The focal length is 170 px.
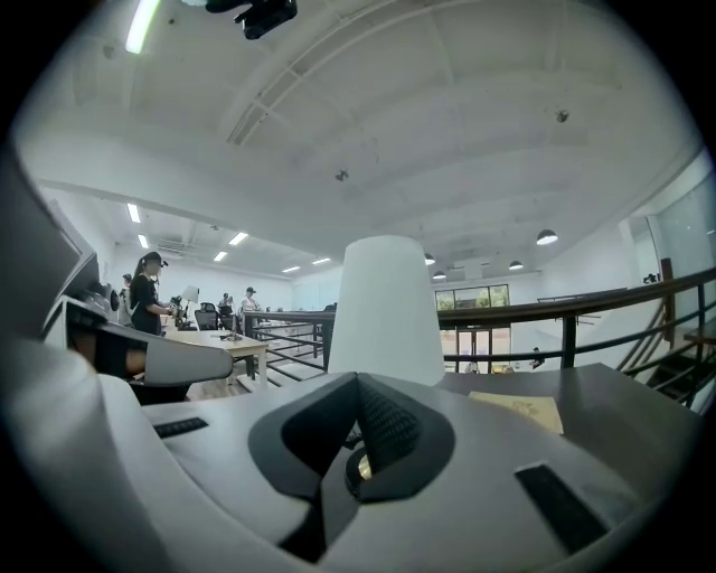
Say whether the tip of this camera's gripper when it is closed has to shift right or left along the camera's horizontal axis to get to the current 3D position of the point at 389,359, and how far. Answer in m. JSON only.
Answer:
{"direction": "right", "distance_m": 0.040}

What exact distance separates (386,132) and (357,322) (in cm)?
298.7

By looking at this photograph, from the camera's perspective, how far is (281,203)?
2419 millimetres

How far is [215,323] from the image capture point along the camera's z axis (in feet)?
8.15

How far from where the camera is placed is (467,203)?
3.29m

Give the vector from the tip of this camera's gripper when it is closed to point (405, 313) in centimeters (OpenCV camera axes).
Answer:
(5.8, -2.4, 6.8)

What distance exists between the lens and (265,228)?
7.435 feet

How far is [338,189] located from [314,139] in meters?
1.20

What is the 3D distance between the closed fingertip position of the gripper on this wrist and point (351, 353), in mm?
75

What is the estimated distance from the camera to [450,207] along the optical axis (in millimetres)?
3496

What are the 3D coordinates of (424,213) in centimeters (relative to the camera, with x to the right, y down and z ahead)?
(163.1, -178.8, 377.3)

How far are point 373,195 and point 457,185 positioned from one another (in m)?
1.79

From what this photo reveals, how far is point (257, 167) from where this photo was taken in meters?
2.05

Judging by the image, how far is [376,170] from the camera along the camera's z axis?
274.1 cm

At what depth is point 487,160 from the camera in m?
2.19

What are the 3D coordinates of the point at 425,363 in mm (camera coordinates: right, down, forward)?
(73, 82, 165)

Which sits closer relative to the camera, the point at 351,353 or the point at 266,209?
the point at 351,353

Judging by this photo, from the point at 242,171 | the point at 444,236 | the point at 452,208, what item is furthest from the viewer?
the point at 444,236

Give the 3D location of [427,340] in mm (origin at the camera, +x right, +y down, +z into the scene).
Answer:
(77, 60, 173)

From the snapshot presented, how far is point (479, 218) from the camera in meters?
3.68

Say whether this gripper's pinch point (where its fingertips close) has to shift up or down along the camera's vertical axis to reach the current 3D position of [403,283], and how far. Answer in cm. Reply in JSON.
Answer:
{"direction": "up", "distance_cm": 5.6}

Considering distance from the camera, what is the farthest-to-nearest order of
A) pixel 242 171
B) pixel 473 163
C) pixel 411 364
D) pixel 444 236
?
1. pixel 444 236
2. pixel 473 163
3. pixel 242 171
4. pixel 411 364

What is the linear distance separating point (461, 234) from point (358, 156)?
11.954ft

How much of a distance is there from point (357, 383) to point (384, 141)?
3.12 metres

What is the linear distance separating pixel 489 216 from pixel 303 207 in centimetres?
445.0

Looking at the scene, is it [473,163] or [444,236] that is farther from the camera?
[444,236]

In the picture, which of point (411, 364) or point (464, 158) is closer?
point (411, 364)
